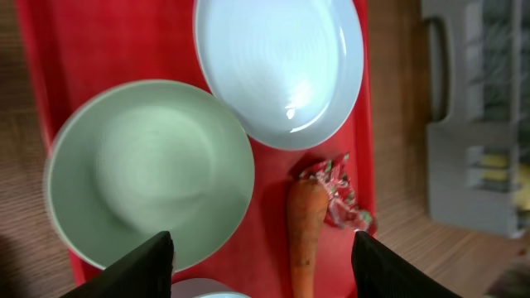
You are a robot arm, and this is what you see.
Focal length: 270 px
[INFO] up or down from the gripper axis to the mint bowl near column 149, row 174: Down.
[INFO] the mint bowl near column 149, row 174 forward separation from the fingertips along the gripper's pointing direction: 9.9 centimetres.
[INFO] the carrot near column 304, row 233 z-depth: 25.0 centimetres.
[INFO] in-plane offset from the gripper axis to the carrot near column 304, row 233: 3.7 centimetres right, 10.7 centimetres down.
